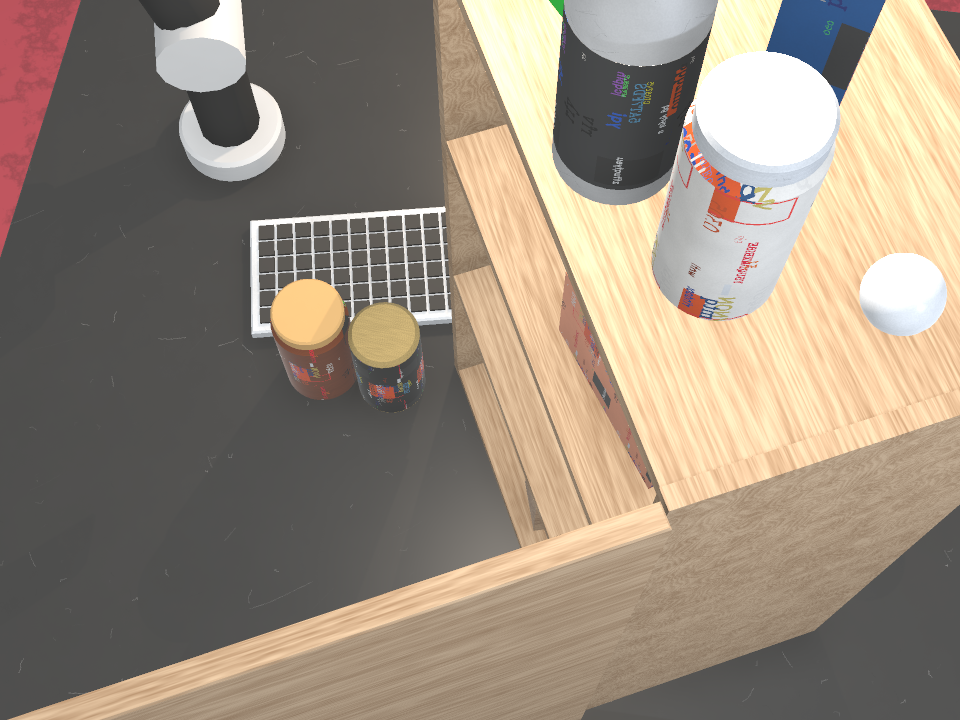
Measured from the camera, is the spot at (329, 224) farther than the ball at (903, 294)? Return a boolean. true
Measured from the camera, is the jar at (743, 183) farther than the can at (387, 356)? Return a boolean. false
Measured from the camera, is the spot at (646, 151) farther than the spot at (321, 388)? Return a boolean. false
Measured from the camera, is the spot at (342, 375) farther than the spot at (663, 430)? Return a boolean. true
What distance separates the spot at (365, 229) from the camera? Looks like 1.35 meters.
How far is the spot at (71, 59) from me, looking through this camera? Close to 1.45 meters.
